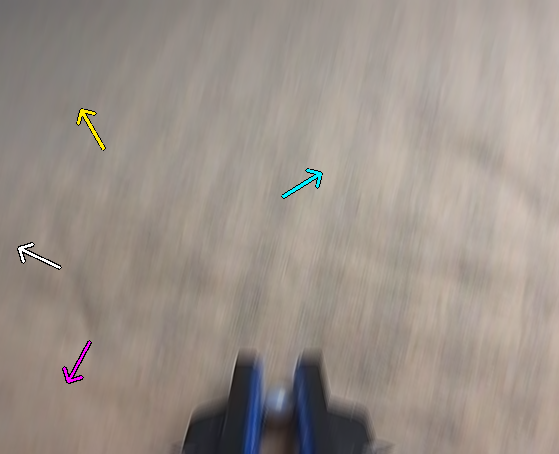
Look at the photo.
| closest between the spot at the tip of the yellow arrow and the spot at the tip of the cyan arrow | The spot at the tip of the cyan arrow. |
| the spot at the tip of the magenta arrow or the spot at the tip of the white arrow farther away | The spot at the tip of the white arrow. |
